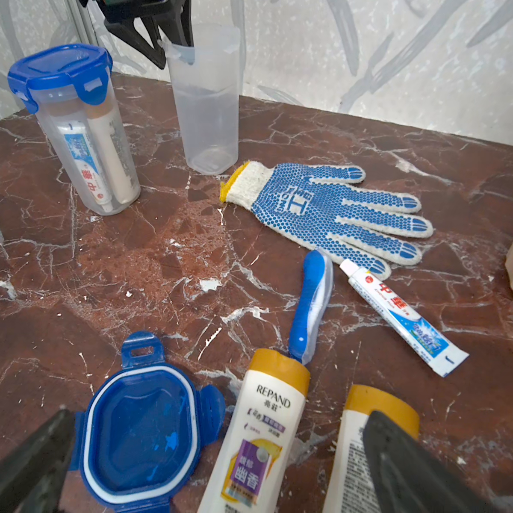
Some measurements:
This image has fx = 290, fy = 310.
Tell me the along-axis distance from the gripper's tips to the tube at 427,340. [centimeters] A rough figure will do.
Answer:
11 centimetres
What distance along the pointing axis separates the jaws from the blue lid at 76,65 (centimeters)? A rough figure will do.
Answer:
23 centimetres
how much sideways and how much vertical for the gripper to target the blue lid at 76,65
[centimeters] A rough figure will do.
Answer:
left by 12 centimetres, up by 12 centimetres
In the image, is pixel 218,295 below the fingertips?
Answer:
no
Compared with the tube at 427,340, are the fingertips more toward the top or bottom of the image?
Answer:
bottom
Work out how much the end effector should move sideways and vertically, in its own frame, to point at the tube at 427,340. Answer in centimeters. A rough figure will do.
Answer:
right by 16 centimetres, down by 6 centimetres
